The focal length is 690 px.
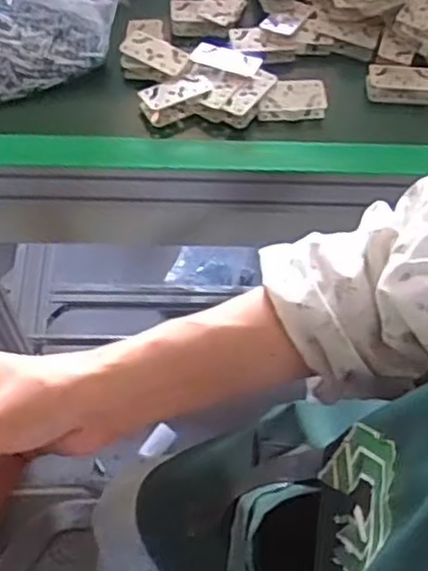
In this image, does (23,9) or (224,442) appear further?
(23,9)

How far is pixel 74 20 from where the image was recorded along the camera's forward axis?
808mm

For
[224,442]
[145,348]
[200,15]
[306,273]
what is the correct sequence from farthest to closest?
1. [200,15]
2. [224,442]
3. [306,273]
4. [145,348]

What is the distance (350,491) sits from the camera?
0.366 meters

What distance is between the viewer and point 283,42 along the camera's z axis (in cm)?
84.4

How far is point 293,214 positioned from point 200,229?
0.405 feet

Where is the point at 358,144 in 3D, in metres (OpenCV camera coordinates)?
(0.164, -0.158, 0.780)

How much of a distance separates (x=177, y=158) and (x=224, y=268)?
2.765 feet

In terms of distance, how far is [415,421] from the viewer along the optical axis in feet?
1.049

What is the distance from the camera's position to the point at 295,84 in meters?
0.803

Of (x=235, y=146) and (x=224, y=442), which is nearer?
(x=224, y=442)

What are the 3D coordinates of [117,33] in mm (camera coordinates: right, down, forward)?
(-123, -320, 881)

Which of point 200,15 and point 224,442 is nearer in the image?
point 224,442

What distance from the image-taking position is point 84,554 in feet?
4.156

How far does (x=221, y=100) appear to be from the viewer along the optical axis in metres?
0.792

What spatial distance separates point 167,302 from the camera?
1.492 meters

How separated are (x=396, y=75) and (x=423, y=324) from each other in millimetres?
547

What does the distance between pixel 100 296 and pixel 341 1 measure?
0.834 metres

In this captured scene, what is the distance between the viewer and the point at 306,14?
2.833ft

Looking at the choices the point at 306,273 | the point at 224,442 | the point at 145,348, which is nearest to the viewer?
the point at 145,348

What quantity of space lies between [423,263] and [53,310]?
3.913ft

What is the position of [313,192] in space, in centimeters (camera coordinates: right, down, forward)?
(11.6, -10.9, 80.6)

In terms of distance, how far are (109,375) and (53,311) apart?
3.751 feet
